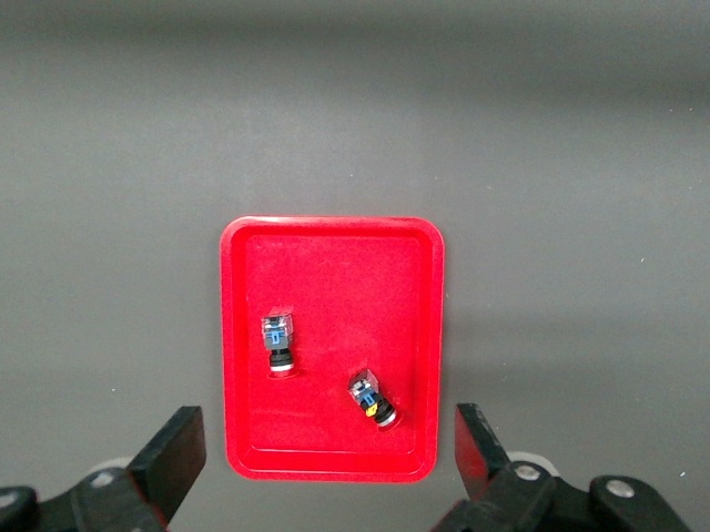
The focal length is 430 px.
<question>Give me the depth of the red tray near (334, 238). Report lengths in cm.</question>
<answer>The range from the camera to the red tray near (334, 238) is 53.1 cm.</answer>
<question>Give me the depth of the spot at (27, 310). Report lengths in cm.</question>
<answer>The range from the camera to the spot at (27, 310) is 55.1 cm.</answer>
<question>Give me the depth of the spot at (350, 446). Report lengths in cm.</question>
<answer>The range from the camera to the spot at (350, 446) is 56.2 cm.</answer>
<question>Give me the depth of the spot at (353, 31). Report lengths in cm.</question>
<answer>The range from the camera to the spot at (353, 31) is 50.6 cm.</answer>
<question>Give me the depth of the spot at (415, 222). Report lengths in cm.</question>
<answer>The range from the camera to the spot at (415, 222) is 50.9 cm.</answer>
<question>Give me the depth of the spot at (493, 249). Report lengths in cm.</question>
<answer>The range from the camera to the spot at (493, 249) is 53.1 cm.</answer>
